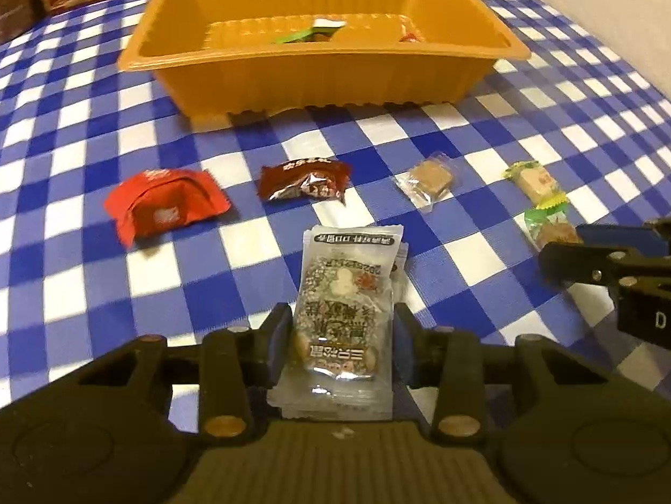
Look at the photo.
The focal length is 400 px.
To push the orange plastic tray at (208,28) off the nearer of the photo's left and right edges, which side of it do I poke, right or left?
Answer:
right
Does the right side of the frame lie nearer to the orange plastic tray at (208,28) than the left side does?
Answer:
no
